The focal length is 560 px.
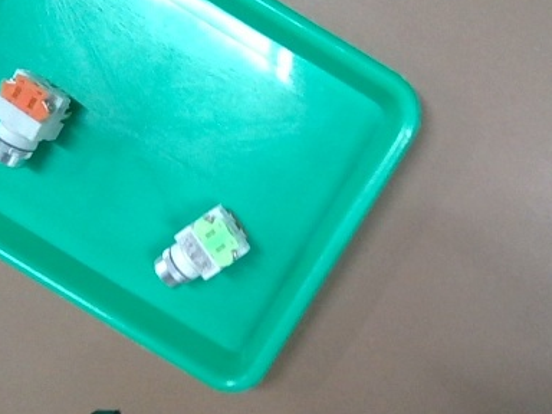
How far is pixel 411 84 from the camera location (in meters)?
0.369

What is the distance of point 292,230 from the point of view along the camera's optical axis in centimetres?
39.9

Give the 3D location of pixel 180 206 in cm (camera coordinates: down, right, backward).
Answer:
(0.0, -6.8, -41.2)

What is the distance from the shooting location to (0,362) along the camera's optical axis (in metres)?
0.458

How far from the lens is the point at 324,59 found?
367 mm

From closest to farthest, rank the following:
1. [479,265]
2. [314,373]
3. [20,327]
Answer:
[479,265], [314,373], [20,327]

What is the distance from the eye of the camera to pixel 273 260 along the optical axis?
40.5 cm

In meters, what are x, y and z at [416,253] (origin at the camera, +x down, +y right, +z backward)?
(0.033, 0.099, -0.387)

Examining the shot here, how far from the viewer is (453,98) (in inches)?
14.42

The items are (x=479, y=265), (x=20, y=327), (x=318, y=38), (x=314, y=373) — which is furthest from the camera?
(x=20, y=327)

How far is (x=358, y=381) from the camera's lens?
40.9 cm

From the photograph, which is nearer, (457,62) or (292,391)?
(457,62)

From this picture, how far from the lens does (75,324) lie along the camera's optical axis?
442mm

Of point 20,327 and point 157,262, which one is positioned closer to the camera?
point 157,262

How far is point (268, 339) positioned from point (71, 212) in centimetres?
17.6

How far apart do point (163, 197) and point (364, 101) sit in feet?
0.523

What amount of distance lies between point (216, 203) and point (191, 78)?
88mm

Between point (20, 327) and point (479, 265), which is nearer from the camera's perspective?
point (479, 265)

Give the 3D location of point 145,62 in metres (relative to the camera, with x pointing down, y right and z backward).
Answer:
(-0.100, -0.089, -0.400)

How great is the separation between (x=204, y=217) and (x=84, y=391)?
0.616 ft

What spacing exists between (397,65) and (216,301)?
0.695 feet

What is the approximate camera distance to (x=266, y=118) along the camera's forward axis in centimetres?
39.1

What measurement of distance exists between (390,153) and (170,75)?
0.532ft
